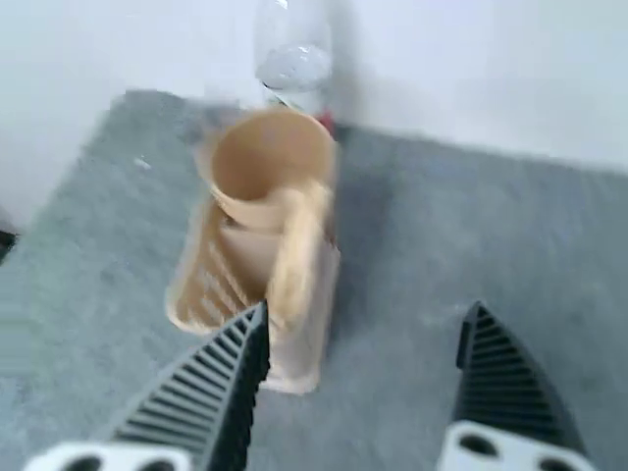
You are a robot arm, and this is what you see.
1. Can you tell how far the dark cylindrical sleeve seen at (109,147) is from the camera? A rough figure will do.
dark cylindrical sleeve not found
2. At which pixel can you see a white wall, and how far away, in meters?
(471,59), 0.36 meters
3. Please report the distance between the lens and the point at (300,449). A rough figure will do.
~0.32 meters
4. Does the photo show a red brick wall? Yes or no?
no
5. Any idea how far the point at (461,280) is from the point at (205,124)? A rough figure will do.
~0.28 meters
